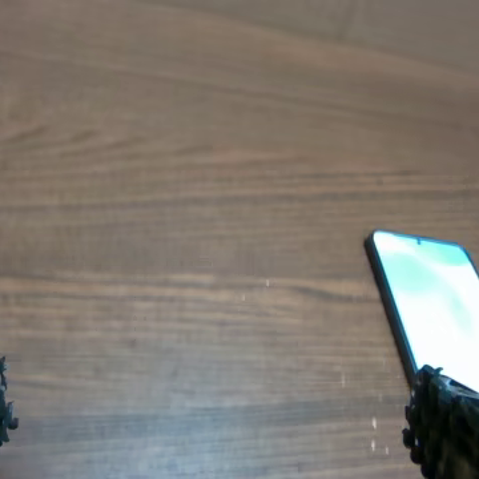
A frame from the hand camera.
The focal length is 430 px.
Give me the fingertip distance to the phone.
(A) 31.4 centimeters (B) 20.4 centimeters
B
